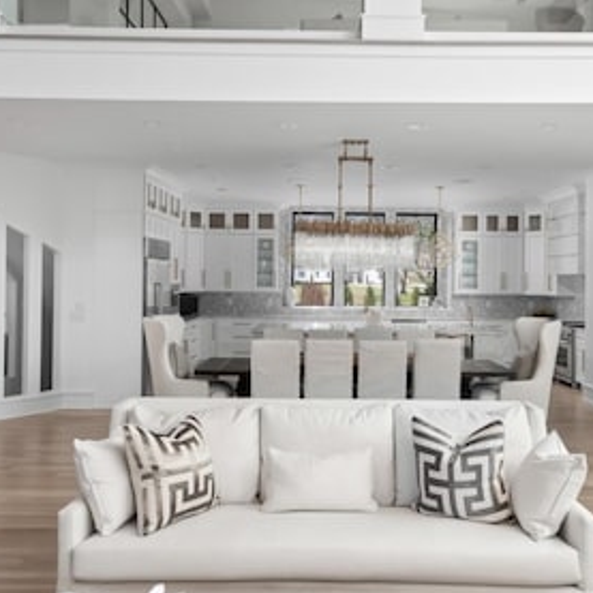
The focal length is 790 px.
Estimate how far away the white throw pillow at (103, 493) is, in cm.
296.3
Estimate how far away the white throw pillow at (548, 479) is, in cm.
292.0
